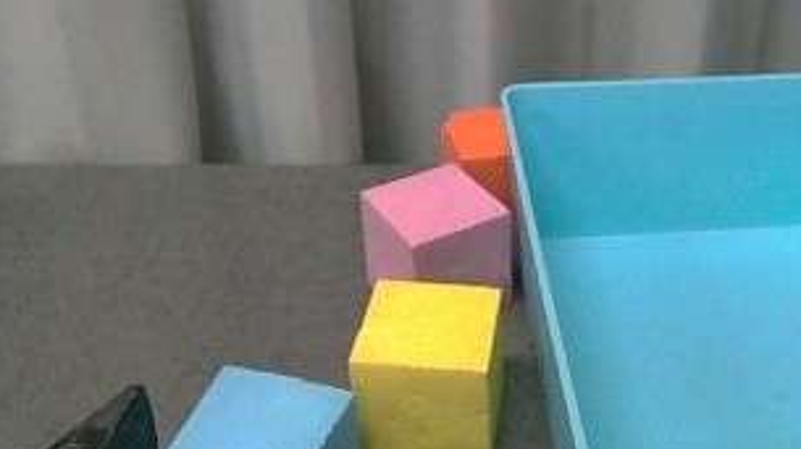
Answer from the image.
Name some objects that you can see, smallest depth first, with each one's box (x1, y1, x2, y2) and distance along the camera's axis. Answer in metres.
pink cube: [360, 165, 512, 299], 0.534 m
orange cube: [441, 108, 515, 213], 0.621 m

